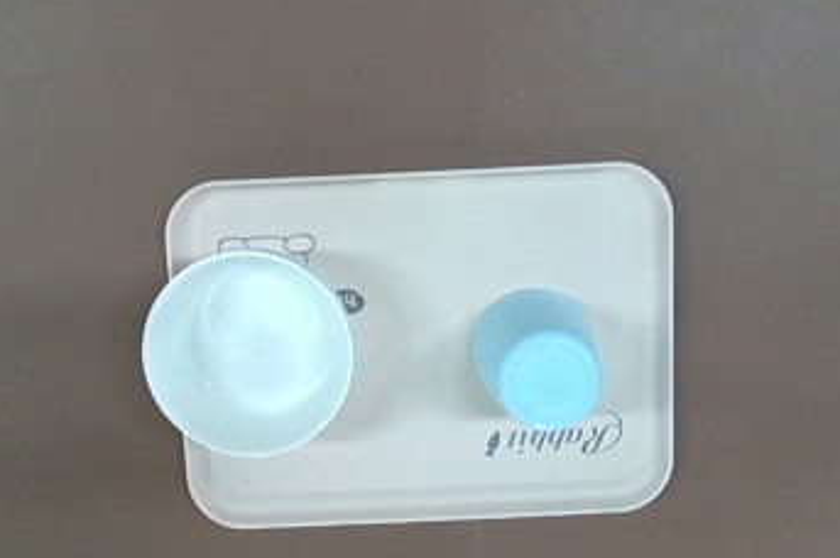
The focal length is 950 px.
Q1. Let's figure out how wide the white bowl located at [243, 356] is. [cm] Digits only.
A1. 12.0

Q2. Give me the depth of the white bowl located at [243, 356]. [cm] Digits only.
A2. 57.7

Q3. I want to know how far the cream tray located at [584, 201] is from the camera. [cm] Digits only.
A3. 57.3

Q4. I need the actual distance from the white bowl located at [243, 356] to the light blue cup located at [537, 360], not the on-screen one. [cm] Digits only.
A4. 18.3

